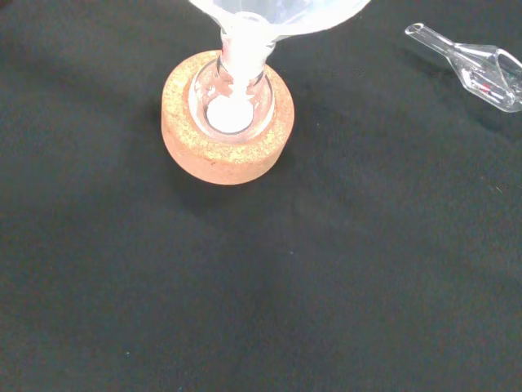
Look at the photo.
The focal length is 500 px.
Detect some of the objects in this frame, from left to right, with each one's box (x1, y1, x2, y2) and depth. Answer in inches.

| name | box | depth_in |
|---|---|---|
| round cork ring | [161, 51, 294, 185] | 11.0 |
| clear glass funnel | [405, 23, 522, 113] | 14.7 |

